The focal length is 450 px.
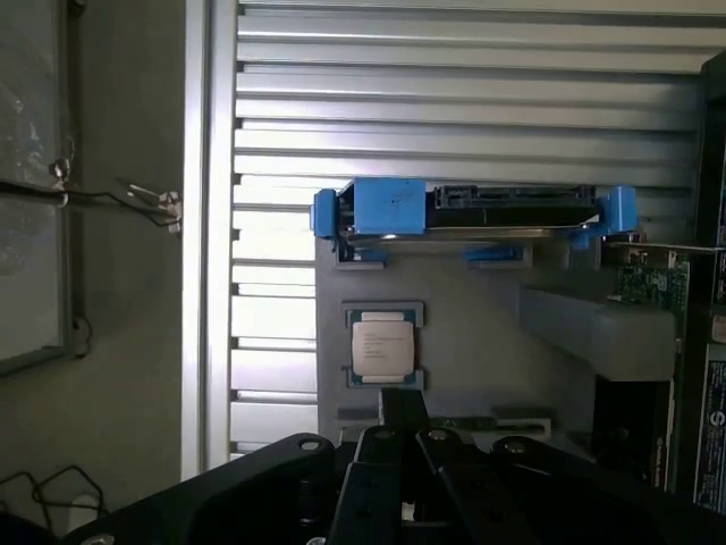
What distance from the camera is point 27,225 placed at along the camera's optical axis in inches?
39.96

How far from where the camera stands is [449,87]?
31.7 centimetres

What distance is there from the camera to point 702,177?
29.7cm

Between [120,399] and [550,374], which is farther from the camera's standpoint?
[120,399]

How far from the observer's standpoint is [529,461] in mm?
101

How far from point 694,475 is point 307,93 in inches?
15.13

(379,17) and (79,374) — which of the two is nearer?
(379,17)

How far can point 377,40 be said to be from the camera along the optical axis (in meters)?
0.316

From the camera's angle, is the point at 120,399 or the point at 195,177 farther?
the point at 120,399

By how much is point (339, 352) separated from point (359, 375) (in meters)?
0.022

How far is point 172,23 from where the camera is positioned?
1.099m

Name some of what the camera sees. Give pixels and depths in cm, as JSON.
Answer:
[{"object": "hard drive", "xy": [477, 209], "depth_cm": 16.7}, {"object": "grey holder", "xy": [464, 379], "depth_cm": 32.0}, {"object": "cpu", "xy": [381, 346], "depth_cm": 30.7}, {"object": "slatted worktop", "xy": [455, 115], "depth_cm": 31.8}]

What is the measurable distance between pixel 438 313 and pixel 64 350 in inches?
43.97

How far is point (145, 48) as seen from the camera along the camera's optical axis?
1.104 meters

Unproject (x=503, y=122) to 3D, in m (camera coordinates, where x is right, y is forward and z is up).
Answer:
(0.101, 0.318, 0.111)

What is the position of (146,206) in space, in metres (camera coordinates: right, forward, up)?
(-0.540, 1.115, 0.180)

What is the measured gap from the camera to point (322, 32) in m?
0.317

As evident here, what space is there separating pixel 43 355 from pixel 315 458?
3.983 feet
